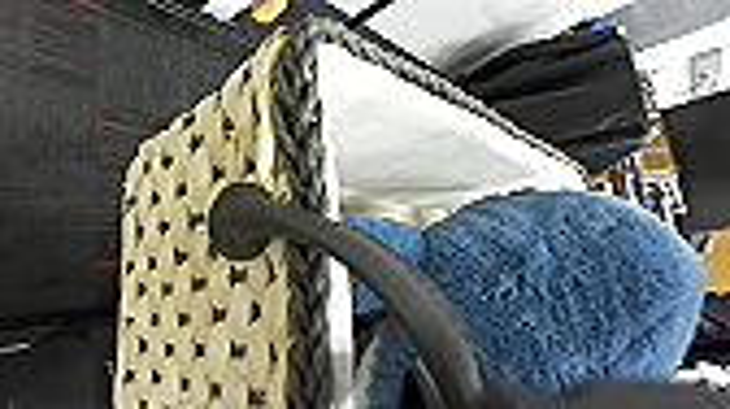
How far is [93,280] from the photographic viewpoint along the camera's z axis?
0.831 m

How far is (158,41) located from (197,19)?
161 mm

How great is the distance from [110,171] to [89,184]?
0.057 meters

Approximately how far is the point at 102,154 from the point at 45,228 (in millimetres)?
203

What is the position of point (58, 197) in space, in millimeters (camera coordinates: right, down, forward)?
(-632, -37, 812)

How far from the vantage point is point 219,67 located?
46.68 inches

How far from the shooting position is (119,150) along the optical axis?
0.923 metres

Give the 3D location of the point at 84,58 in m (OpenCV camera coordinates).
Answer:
(-0.640, -0.365, 0.900)

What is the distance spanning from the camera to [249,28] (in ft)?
4.259

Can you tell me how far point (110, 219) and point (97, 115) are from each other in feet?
0.810

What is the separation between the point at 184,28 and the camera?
1120mm

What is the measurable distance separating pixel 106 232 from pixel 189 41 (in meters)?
0.603

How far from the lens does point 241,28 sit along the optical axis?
127.6 cm

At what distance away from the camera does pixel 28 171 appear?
780 mm

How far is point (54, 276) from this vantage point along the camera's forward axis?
30.73 inches

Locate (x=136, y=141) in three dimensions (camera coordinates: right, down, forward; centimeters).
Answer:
(-54.6, -18.1, 95.0)

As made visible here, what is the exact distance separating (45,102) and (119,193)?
23.4cm

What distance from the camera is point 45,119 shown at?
2.685 feet
